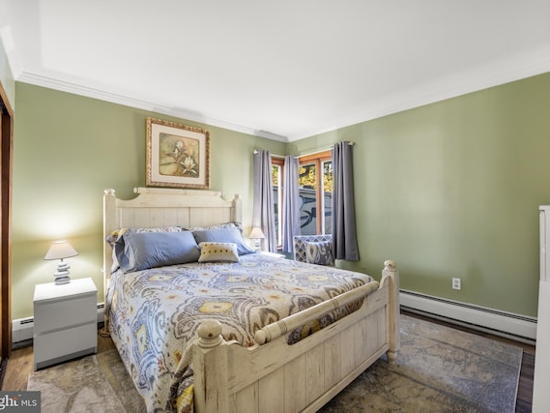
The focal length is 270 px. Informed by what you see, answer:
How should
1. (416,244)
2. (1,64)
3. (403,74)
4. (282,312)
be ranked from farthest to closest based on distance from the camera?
(416,244)
(403,74)
(1,64)
(282,312)

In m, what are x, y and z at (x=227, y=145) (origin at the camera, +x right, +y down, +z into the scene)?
(-0.67, -0.87, 3.95)

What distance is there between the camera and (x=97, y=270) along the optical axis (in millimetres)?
2891

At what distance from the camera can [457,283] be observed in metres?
2.79

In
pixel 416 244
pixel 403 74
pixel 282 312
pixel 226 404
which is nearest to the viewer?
pixel 226 404

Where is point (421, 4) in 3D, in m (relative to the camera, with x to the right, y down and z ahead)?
(0.92, -1.27, 1.69)

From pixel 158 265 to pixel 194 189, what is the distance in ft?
4.37

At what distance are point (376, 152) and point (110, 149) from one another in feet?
10.1

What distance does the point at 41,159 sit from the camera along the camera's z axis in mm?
2608

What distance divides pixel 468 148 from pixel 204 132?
304 centimetres

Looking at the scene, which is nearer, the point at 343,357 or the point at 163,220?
the point at 343,357

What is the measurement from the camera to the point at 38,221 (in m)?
2.60

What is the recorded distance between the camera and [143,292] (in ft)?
6.14

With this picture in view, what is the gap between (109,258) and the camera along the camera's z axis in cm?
282

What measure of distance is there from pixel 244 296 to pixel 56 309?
1575mm

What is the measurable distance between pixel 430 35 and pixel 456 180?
147 cm

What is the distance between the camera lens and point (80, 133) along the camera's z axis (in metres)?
2.82

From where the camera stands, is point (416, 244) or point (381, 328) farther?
point (416, 244)

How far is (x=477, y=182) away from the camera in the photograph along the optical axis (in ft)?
8.70

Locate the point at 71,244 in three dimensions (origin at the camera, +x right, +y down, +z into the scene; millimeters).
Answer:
(-1998, 370, 2755)

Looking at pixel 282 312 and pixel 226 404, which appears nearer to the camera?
pixel 226 404

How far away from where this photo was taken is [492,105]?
2561 mm

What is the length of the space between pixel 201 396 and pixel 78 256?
244cm
